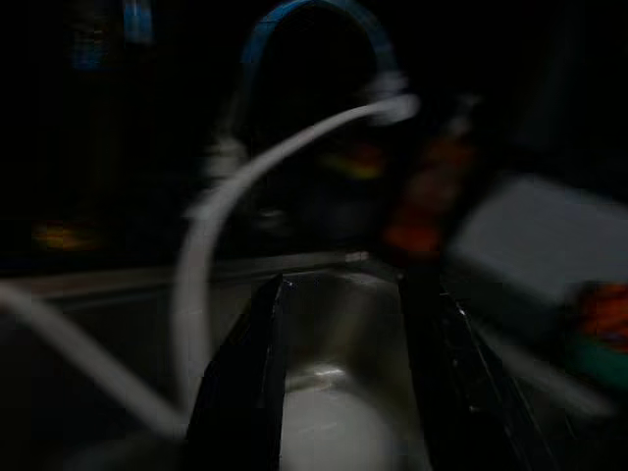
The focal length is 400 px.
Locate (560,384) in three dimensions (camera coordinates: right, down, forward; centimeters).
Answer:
(28.3, 17.8, 46.9)

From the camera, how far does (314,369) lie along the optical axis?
61.5 cm

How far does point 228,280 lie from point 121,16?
0.271 meters

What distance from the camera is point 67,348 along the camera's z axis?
12.78 inches

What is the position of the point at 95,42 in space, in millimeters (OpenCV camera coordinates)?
(-171, -146, 305)

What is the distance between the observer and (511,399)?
0.064 metres

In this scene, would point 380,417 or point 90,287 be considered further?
point 380,417

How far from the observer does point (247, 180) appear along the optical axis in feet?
1.122

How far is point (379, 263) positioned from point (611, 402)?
32.9 cm

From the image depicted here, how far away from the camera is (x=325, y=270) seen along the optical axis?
1.875 ft

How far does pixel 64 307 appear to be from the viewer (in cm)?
33.4

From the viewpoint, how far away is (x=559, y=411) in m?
0.449

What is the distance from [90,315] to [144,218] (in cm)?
12.9

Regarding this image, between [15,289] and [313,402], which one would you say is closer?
[15,289]

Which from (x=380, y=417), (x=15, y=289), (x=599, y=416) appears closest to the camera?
(x=15, y=289)

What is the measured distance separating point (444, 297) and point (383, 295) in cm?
51.7

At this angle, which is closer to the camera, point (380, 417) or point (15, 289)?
point (15, 289)

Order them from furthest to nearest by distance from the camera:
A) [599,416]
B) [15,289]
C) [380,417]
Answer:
[380,417] → [599,416] → [15,289]

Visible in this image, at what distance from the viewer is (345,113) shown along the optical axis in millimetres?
400

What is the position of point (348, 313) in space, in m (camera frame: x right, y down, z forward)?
(0.044, 0.121, 0.604)

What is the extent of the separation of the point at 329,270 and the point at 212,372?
504mm

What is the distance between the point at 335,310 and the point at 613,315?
0.363 m

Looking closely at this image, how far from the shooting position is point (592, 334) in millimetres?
523
